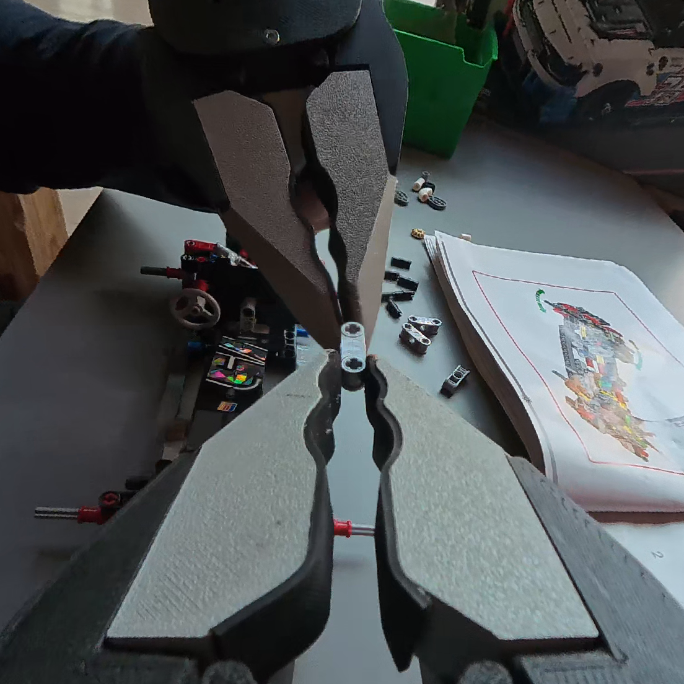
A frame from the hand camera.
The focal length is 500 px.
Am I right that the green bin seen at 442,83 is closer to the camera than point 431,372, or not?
No.
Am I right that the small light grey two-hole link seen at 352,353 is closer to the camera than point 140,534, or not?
No.
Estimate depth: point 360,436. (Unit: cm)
26.0 cm.
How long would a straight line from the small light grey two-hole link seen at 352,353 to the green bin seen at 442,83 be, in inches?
19.4 in.
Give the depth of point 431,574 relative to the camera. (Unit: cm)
6.8 cm.
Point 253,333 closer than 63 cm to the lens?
Yes.
